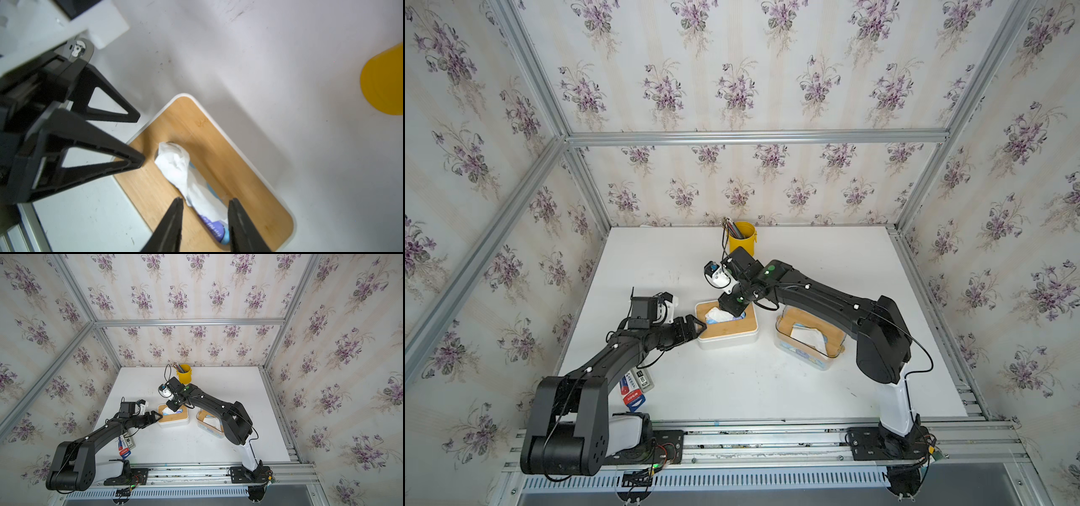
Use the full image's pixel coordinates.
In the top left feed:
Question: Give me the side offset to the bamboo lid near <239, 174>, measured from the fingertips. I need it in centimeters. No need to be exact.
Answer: Right 4 centimetres

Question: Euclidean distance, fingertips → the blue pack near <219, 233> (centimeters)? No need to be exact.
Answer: About 7 centimetres

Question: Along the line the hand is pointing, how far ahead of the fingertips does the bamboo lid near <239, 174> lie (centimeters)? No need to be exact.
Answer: About 4 centimetres

